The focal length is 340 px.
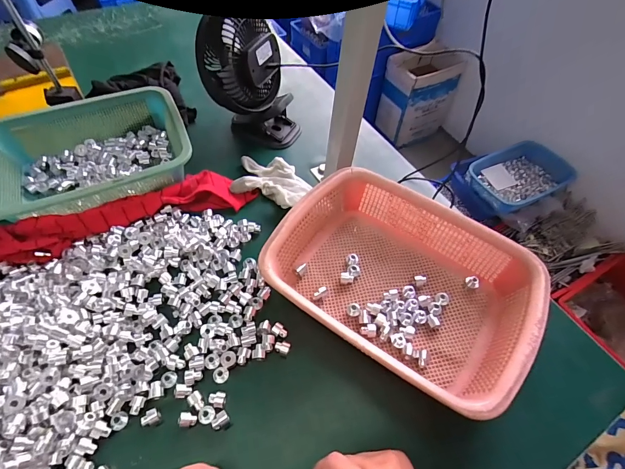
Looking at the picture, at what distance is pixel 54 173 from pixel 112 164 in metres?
0.091

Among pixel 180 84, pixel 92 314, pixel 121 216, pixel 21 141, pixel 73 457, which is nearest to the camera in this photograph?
pixel 73 457

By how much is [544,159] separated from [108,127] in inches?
53.21

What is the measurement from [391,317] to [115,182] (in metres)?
0.391

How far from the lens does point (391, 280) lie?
0.466 m

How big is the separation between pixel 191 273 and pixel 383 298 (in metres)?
0.251

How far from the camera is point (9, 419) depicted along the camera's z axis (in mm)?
319

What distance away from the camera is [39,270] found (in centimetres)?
43.3

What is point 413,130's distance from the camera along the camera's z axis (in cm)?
154.6

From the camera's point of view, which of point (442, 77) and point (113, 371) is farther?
point (442, 77)

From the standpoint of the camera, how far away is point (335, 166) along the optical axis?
510 millimetres

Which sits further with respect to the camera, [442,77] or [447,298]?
[442,77]

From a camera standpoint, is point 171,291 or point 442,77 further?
point 442,77

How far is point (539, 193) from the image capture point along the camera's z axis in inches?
46.29

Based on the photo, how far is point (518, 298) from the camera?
39.8cm

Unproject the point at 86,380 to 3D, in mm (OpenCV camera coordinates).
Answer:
(-234, 151, 356)

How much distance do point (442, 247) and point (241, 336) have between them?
11.41 inches

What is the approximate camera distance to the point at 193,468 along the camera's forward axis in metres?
0.280

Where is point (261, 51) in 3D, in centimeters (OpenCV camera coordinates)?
(-7.6, -27.2, 51.1)

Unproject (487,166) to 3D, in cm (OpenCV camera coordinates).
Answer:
(64.1, -25.0, 125.6)

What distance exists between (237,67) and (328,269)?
1.041ft

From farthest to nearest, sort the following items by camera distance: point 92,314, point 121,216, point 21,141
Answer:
1. point 21,141
2. point 121,216
3. point 92,314

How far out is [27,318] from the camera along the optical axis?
0.375 meters
